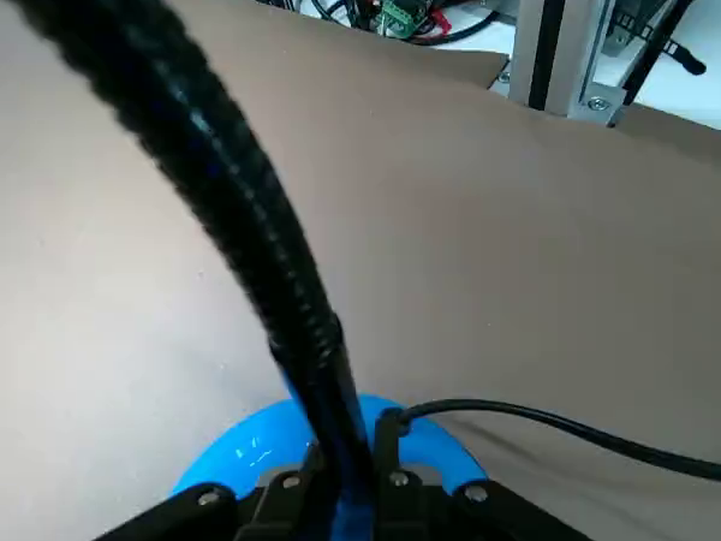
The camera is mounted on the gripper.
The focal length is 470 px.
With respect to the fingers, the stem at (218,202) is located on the left.
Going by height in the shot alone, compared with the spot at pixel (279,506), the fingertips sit higher.
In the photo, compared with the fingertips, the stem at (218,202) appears higher.
